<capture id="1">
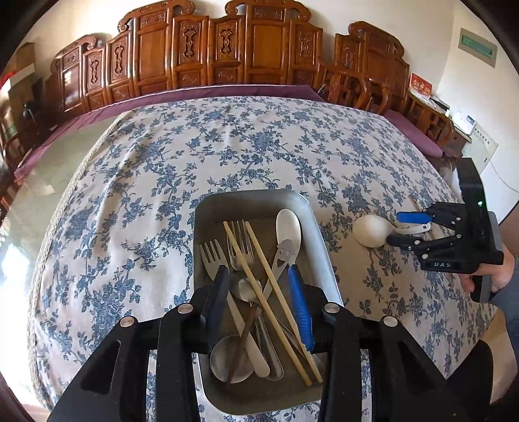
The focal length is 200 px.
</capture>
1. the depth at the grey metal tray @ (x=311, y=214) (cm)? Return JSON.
{"answer_cm": 20.6}
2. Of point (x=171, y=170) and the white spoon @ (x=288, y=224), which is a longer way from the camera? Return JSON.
{"answer": "point (x=171, y=170)"}
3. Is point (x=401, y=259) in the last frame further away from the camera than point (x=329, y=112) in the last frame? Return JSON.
{"answer": false}
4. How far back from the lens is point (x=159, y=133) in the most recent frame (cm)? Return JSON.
{"answer_cm": 38.5}
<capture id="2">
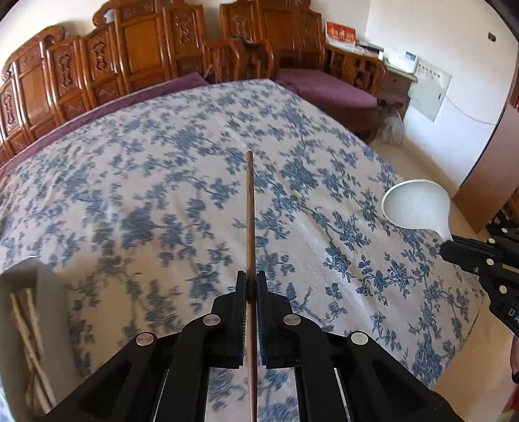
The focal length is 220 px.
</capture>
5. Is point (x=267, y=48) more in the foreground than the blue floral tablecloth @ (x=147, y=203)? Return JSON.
{"answer": false}
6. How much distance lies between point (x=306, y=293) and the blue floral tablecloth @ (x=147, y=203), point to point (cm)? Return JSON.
{"answer_cm": 22.6}
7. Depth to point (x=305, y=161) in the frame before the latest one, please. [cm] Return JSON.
{"answer_cm": 34.5}
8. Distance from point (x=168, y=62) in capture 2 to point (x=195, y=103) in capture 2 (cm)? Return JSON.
{"answer_cm": 76.4}
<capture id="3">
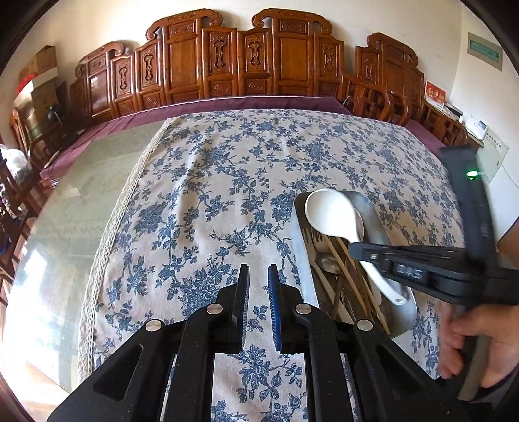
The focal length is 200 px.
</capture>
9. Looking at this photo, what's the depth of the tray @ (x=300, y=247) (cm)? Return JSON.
{"answer_cm": 22.8}
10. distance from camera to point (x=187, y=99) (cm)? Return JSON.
{"answer_cm": 106.9}
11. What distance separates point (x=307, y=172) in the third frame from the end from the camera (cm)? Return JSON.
{"answer_cm": 33.0}
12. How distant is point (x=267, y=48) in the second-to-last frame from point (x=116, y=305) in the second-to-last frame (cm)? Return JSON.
{"answer_cm": 84.9}
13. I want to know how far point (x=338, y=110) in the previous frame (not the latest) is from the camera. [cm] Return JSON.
{"answer_cm": 87.6}
